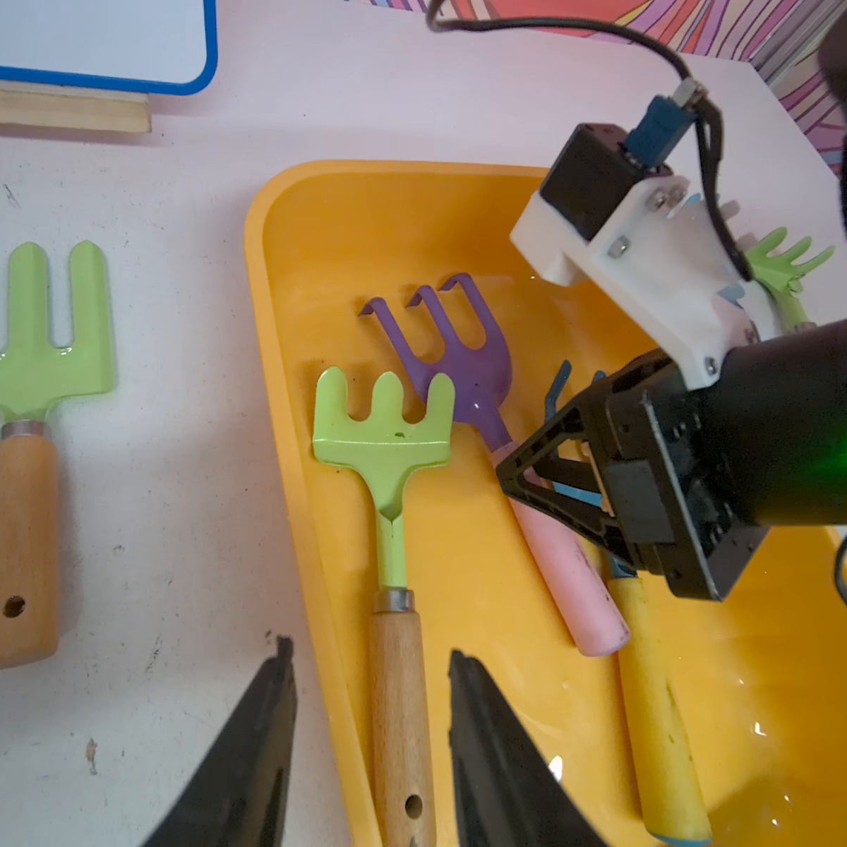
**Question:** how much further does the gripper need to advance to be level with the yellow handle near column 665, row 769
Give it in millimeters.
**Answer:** About 60 millimeters.

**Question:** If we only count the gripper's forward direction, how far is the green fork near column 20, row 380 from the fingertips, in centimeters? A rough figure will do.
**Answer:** Approximately 14 centimeters.

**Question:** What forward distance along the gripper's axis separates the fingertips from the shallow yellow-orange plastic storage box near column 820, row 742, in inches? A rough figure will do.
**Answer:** It's 3 inches.

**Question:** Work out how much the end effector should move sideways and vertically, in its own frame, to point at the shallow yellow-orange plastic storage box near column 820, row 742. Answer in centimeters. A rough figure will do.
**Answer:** It's 22 centimeters right and 15 centimeters down.

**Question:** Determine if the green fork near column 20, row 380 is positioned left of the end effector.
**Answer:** yes

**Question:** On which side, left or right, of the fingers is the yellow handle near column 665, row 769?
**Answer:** Should be right.

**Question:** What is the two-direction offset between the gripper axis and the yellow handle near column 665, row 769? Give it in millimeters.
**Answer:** It's 133 millimeters right and 140 millimeters down in the gripper's frame.

